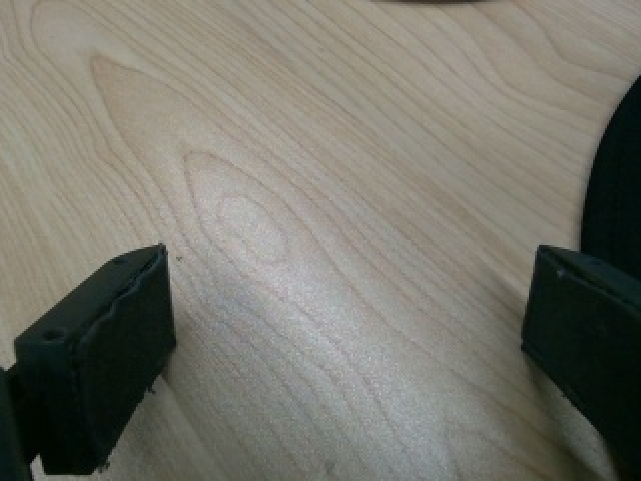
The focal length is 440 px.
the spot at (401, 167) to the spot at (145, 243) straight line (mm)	73
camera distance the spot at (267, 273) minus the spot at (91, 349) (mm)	47
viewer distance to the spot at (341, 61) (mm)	144
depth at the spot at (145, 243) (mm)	111
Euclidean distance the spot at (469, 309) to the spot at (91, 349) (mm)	81
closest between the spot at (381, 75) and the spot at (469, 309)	spot at (469, 309)
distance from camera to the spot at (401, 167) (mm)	124
